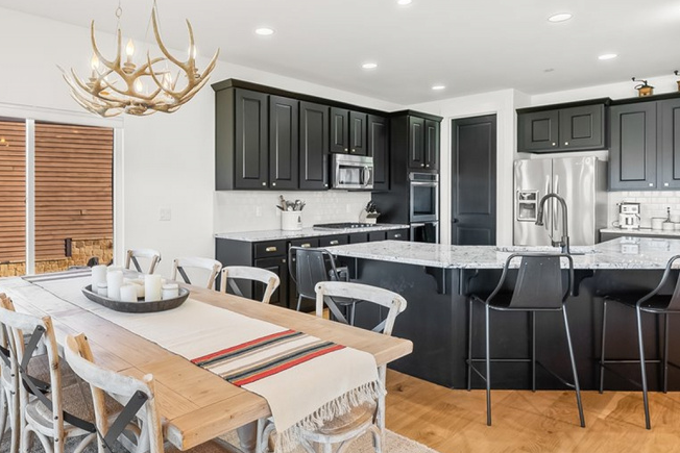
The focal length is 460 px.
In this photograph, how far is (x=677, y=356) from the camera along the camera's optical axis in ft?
10.9

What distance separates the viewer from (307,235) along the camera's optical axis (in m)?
4.92

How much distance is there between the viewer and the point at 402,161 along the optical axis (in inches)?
251

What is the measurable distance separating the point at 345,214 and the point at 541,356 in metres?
3.56

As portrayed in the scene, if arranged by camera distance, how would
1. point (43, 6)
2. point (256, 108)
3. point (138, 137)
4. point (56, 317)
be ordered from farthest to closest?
point (256, 108)
point (138, 137)
point (43, 6)
point (56, 317)

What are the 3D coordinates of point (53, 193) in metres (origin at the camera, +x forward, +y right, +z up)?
(3.54, -2.38, 0.28)

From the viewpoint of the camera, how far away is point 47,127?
3.48 m

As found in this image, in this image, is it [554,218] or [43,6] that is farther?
[554,218]

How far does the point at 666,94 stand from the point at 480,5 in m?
3.31

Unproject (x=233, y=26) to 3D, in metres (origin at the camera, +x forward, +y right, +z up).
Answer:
(3.67, -0.89, 1.64)

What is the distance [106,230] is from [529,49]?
14.0 ft

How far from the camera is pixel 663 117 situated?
223 inches

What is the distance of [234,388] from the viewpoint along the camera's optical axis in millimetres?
1289

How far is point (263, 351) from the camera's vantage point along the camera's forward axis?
159 cm

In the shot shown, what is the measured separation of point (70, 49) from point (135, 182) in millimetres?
1207

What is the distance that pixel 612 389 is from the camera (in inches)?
130

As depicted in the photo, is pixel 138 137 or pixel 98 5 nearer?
pixel 98 5

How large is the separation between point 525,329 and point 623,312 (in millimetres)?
628

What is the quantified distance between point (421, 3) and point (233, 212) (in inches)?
108

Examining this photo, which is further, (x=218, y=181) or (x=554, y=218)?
(x=554, y=218)

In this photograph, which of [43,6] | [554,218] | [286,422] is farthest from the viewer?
[554,218]

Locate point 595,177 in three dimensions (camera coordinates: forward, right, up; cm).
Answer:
(578, 288, 57)

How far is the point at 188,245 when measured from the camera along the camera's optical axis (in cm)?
444
